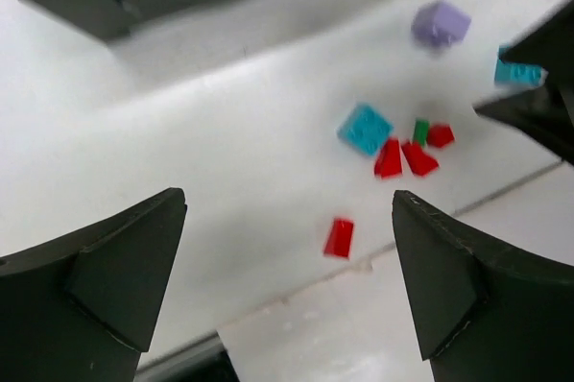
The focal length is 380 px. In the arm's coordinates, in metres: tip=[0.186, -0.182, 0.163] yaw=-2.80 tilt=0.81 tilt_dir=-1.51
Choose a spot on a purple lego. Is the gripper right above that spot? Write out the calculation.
Purple lego: at (440, 26)
Spot straight below the gripper: (241, 154)
Error right in the picture ≈ 0.149 m
Error up in the picture ≈ 0.100 m
Picture right, in the arm's axes = (cos(yaw), sin(yaw)) = (cos(-2.80), sin(-2.80)) = (-0.942, -0.335)
Picture up, in the arm's axes = (-sin(yaw), cos(yaw)) = (0.335, -0.942)
Move = error right · picture right + error up · picture up = 0.149 · (-0.942, -0.335) + 0.100 · (0.335, -0.942) = (-0.107, -0.144) m
Goal = tip + move = (0.186, -0.182) + (-0.107, -0.144) = (0.079, -0.326) m
Distance to move = √((-0.107)² + (-0.144)²) = 0.179 m
Lined up (within 0.02 m)? 0.179 ≥ 0.02, so no
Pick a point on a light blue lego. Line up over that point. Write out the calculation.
Light blue lego: at (366, 130)
Spot straight below the gripper: (241, 154)
Error right in the picture ≈ 0.096 m
Error up in the picture ≈ 0.020 m
Picture right, in the arm's axes = (cos(yaw), sin(yaw)) = (cos(-2.80), sin(-2.80)) = (-0.942, -0.335)
Picture up, in the arm's axes = (-sin(yaw), cos(yaw)) = (0.335, -0.942)
Move = error right · picture right + error up · picture up = 0.096 · (-0.942, -0.335) + 0.020 · (0.335, -0.942) = (-0.084, -0.051) m
Goal = tip + move = (0.186, -0.182) + (-0.084, -0.051) = (0.102, -0.233) m
Distance to move = √((-0.084)² + (-0.051)²) = 0.098 m
Lined up already (within 0.02 m)? 0.098 ≥ 0.02, so no
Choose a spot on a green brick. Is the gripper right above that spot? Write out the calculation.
Green brick: at (420, 128)
Spot straight below the gripper: (241, 154)
Error right in the picture ≈ 0.153 m
Error up in the picture ≈ 0.020 m
Picture right, in the arm's axes = (cos(yaw), sin(yaw)) = (cos(-2.80), sin(-2.80)) = (-0.942, -0.335)
Picture up, in the arm's axes = (-sin(yaw), cos(yaw)) = (0.335, -0.942)
Move = error right · picture right + error up · picture up = 0.153 · (-0.942, -0.335) + 0.020 · (0.335, -0.942) = (-0.137, -0.070) m
Goal = tip + move = (0.186, -0.182) + (-0.137, -0.070) = (0.049, -0.252) m
Distance to move = √((-0.137)² + (-0.070)²) = 0.154 m
Lined up (within 0.02 m)? 0.154 ≥ 0.02, so no
